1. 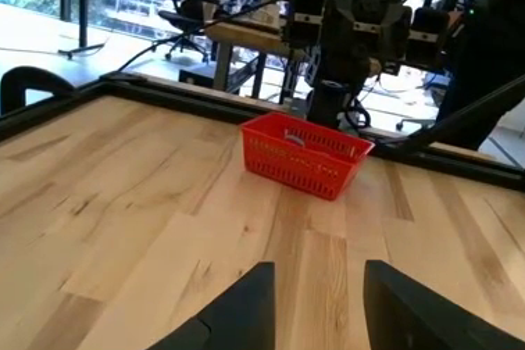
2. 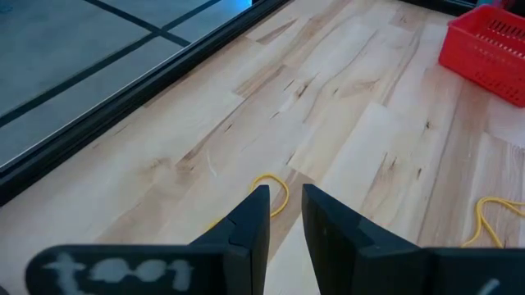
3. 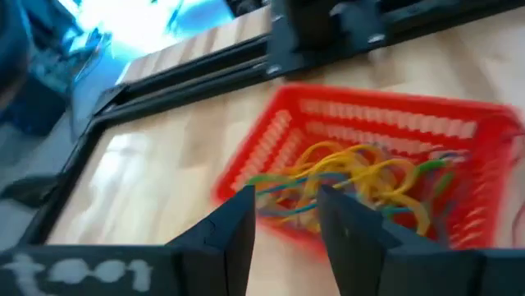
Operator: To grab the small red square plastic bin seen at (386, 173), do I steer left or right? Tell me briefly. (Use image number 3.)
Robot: Right, as far as I can tell.
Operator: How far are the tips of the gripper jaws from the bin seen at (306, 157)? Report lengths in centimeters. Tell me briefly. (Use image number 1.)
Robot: That's about 42.9cm.
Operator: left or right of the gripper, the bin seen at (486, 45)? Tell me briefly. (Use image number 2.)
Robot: My answer: right.
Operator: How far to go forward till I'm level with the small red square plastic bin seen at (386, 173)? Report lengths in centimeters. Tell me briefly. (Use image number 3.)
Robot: 7.4cm.
